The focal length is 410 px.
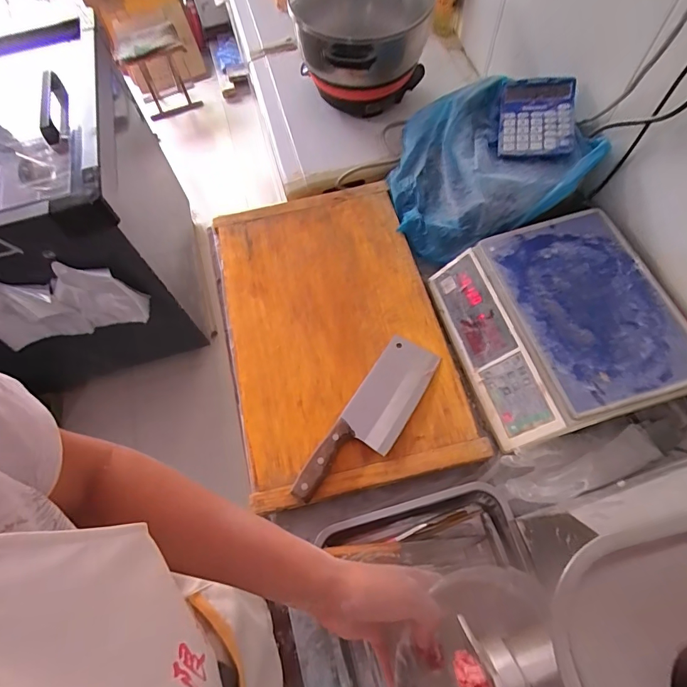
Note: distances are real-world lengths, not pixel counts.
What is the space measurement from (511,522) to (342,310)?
428mm

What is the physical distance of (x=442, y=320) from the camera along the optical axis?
0.748 metres

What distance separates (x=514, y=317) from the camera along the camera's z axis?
650mm

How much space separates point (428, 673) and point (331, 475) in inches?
10.07

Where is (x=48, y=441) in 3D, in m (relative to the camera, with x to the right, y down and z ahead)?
(-0.221, 0.073, 0.306)

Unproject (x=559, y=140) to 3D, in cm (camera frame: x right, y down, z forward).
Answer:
(36.7, -34.4, 70.7)

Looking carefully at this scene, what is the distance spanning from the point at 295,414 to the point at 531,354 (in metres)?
0.374

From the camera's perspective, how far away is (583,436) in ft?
2.054

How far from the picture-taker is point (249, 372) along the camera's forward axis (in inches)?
27.17

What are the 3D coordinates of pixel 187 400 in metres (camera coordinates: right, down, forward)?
(-0.638, 0.234, 1.679)

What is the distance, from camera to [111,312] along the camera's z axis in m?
1.185

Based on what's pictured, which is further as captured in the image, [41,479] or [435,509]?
[435,509]

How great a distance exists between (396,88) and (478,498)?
837mm

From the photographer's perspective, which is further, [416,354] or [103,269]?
[103,269]

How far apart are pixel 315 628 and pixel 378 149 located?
38.96 inches

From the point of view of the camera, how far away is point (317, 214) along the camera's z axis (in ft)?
2.785

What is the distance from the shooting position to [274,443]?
0.631 metres

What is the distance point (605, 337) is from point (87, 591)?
2.207 ft

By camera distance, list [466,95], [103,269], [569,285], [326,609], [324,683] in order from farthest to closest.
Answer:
[103,269]
[466,95]
[569,285]
[324,683]
[326,609]

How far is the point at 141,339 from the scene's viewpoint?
4.876 ft

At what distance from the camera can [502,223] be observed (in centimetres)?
72.1

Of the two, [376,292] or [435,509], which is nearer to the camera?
[435,509]

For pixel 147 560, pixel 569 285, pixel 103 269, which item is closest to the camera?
pixel 147 560
